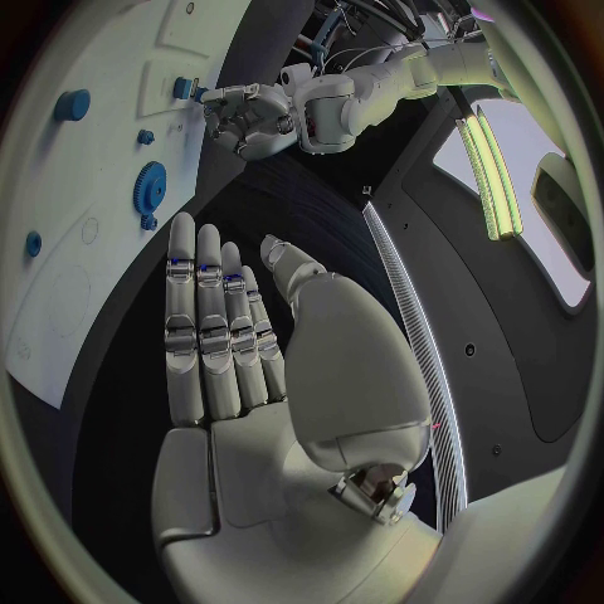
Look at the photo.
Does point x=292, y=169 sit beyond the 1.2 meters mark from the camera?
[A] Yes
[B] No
A

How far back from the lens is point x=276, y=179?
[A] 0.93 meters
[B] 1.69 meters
B

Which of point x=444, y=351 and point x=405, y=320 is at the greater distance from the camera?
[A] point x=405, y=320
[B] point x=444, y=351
A

